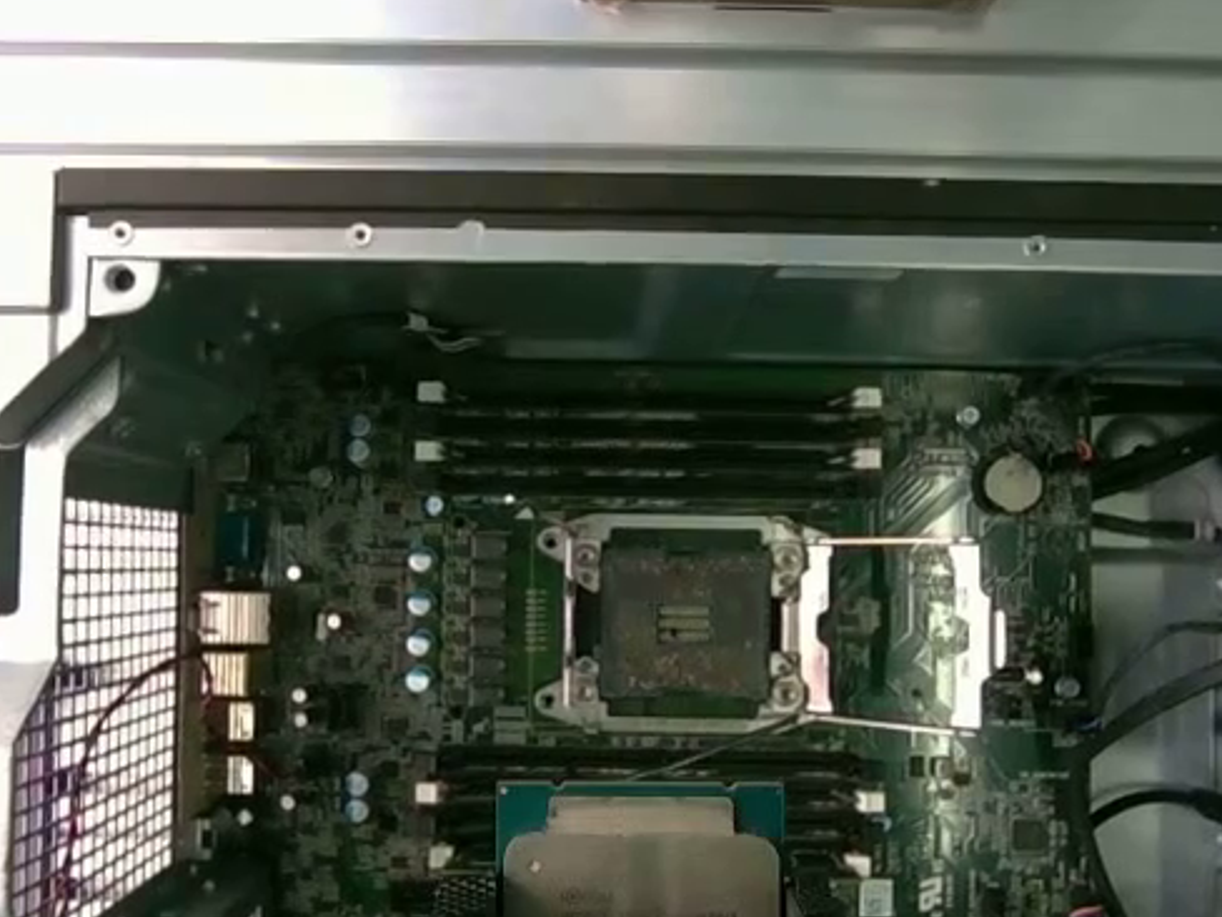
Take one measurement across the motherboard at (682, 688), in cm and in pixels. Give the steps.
Real span: about 29.5 cm
Edge pixels: (218, 671), (1086, 703)
Span in pixels = sqrt((1086 - 218)^2 + (703 - 671)^2) = 869 px
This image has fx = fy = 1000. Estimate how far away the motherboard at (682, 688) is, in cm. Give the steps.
Distance from the camera = focal length * real span / span in pixels = 1000 * 29.5 / 869 = 33.9 cm
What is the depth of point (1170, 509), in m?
0.364
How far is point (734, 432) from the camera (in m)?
0.348
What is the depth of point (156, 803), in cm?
30.0
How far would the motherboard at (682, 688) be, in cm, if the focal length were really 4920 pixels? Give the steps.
Distance from the camera = focal length * real span / span in pixels = 4920 * 29.5 / 869 = 167.0 cm
